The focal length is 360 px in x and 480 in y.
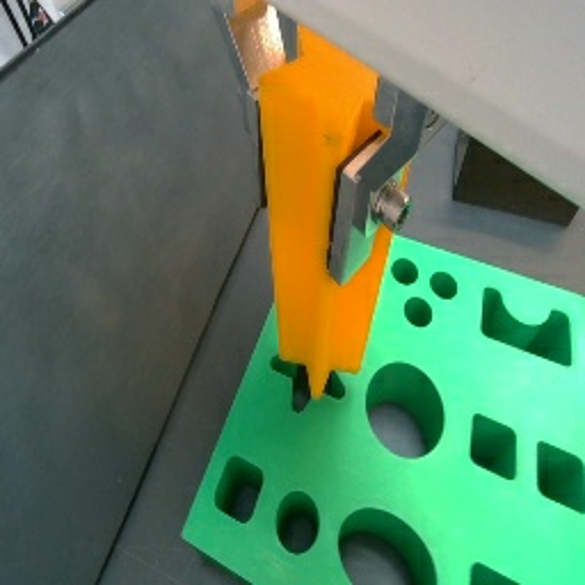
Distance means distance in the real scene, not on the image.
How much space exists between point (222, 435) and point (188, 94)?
0.264 meters

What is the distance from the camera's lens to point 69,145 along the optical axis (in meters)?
0.280

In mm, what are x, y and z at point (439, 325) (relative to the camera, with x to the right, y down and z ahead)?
(118, 18, 273)

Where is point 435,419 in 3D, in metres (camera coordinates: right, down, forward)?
(0.108, 0.067, 0.257)

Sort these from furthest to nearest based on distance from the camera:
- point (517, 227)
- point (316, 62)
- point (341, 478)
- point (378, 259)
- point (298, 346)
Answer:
point (517, 227) > point (341, 478) > point (298, 346) > point (378, 259) > point (316, 62)

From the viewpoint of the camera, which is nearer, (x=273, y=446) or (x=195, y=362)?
(x=273, y=446)

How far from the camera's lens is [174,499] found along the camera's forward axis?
0.896 ft

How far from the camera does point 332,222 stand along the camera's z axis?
0.471ft

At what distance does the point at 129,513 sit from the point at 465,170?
1.314 ft

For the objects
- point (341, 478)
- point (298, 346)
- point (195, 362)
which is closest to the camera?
point (298, 346)

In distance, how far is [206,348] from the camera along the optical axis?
0.333 meters

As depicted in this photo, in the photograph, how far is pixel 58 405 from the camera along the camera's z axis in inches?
9.70

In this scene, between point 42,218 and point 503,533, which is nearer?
point 503,533

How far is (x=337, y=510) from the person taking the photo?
0.217 m

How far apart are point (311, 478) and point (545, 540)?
0.135 metres

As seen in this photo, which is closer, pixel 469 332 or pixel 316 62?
pixel 316 62

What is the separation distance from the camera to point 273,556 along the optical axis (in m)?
0.207

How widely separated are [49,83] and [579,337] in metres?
0.429

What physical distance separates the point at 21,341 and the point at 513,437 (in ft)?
1.086

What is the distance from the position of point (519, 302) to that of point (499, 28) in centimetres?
26.1

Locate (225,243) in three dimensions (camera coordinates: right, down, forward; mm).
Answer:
(-62, -40, 368)

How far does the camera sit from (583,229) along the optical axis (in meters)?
0.377

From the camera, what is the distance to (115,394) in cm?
27.3
